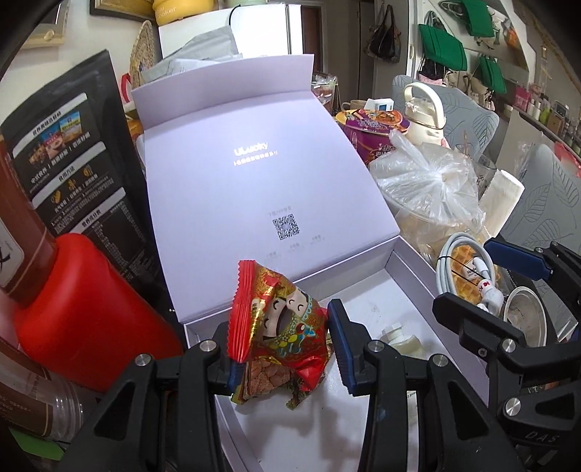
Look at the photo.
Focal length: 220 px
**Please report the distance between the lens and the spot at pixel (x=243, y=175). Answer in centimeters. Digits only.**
19.6

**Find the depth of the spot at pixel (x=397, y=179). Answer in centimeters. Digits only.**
21.5

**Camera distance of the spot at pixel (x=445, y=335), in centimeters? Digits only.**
17.5

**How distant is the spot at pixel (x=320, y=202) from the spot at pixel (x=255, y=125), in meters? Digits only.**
0.113

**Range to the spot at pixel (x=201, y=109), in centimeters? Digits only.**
21.3

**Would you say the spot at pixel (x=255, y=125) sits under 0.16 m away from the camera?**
No

